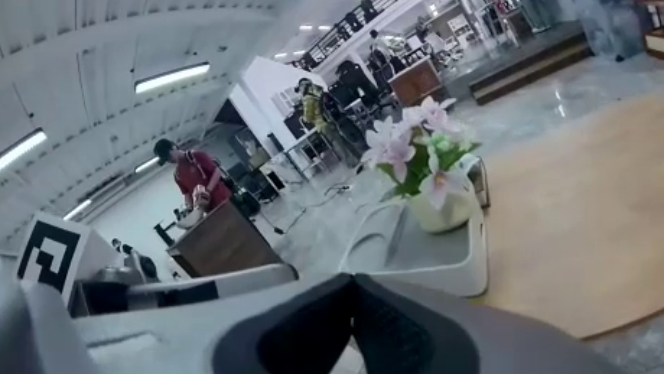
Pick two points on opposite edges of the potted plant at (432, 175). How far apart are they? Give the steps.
Actual size ≈ 18.4 cm
Endpoints: (401, 120), (461, 224)
Size in pixels = sqrt((461 - 401)^2 + (224 - 120)^2) = 120 px
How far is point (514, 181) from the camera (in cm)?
43.8
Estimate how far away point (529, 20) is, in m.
2.27
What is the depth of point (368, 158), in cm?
33.7
